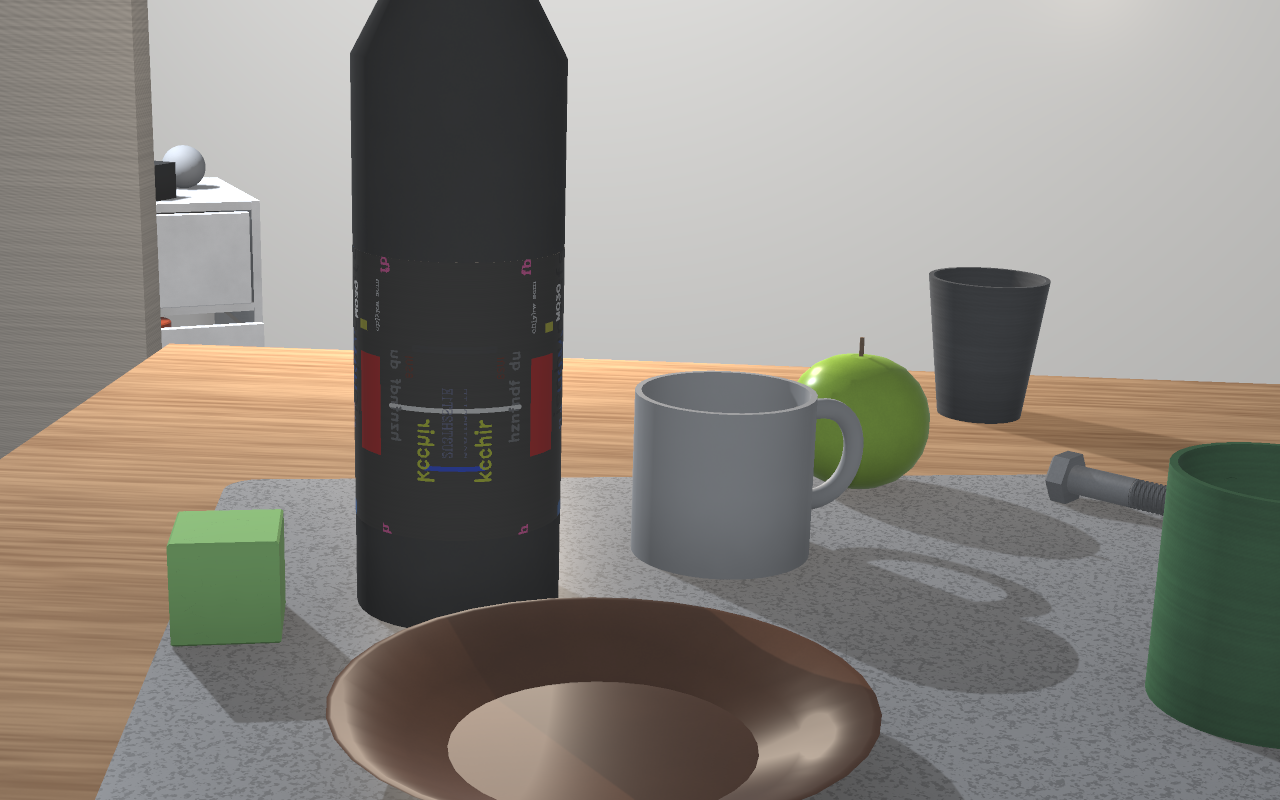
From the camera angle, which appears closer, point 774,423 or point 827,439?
point 774,423

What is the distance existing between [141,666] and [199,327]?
73.03 inches

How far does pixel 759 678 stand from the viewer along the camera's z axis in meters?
0.634

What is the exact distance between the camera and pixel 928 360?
4.176 metres

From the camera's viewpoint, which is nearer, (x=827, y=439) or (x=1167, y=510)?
(x=1167, y=510)

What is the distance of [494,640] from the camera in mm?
653

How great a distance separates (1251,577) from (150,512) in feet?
1.711

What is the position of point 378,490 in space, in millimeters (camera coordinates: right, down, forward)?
(-108, 37, 696)

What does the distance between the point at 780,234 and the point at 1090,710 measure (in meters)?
3.631

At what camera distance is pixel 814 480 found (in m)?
0.926

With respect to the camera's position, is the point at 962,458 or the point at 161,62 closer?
the point at 962,458

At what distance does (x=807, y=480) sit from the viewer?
0.783 metres

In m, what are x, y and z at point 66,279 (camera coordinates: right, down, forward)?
(-0.703, -0.148, 2.070)

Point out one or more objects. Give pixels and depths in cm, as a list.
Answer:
- cup (984, 340): 104.1 cm
- plate (602, 705): 62.5 cm

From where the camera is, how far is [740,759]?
23.03 inches

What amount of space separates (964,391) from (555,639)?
472 millimetres

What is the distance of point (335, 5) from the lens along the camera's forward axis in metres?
4.495

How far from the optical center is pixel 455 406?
2.218ft
